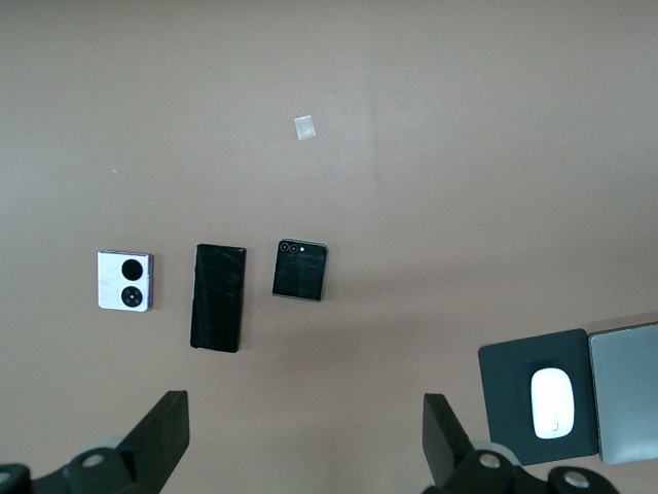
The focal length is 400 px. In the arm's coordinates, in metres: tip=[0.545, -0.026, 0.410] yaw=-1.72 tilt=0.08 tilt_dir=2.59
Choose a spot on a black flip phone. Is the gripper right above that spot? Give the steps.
Black flip phone: at (220, 265)
Going straight down, the gripper lands at: (334, 247)
Error right in the picture ≈ -0.165 m
Error up in the picture ≈ -0.022 m
Picture right, in the arm's axes = (cos(yaw), sin(yaw)) = (cos(-1.72), sin(-1.72)) = (-0.149, -0.989)
Picture up, in the arm's axes = (-sin(yaw), cos(yaw)) = (0.989, -0.149)
Move = error right × picture right + error up × picture up = -0.165 × (-0.149, -0.989) + (-0.022) × (0.989, -0.149) = (0.003, 0.166) m
Target = tip + move = (0.545, -0.026) + (0.003, 0.166) = (0.548, 0.140) m
Distance to move = √(0.003² + 0.166²) = 0.166 m
Lined up (within 0.02 m)? 0.166 ≥ 0.02, so no
